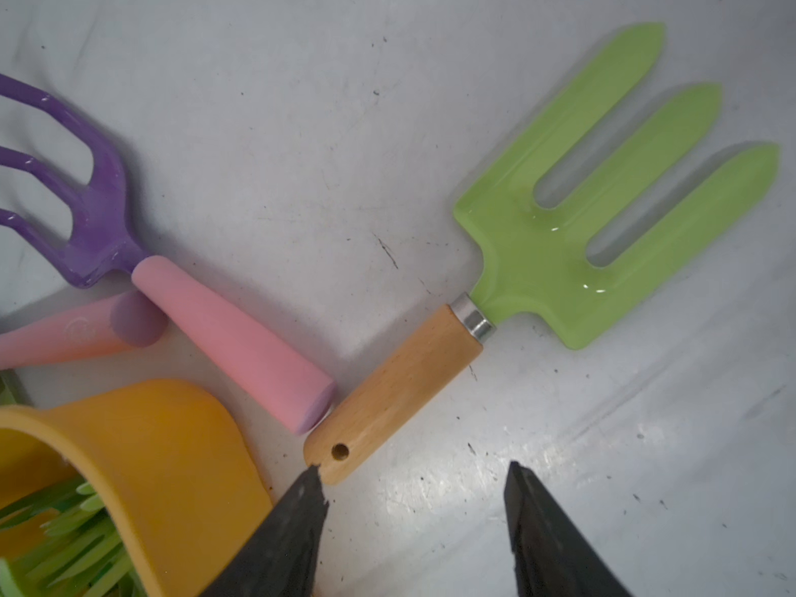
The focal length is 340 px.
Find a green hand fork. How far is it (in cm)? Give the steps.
Location: (539, 276)
Edge pixels: (454, 212), (582, 347)
Size in pixels = √((582 − 454)² + (347 − 212)²) = 186 px
Actual size ≈ 6.7 cm
Depth = focal length × actual size ÷ size in pixels = 340 × 6.7 ÷ 186 = 12.2 cm
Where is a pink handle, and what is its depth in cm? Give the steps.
Location: (259, 361)
Edge pixels: (135, 268), (323, 413)
Size in pixels = √((323 − 135)² + (413 − 268)²) = 237 px
Actual size ≈ 10.6 cm
Depth = focal length × actual size ÷ size in pixels = 340 × 10.6 ÷ 237 = 15.2 cm
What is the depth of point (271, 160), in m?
0.149
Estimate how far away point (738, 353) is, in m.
0.121
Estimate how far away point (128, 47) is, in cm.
15.8
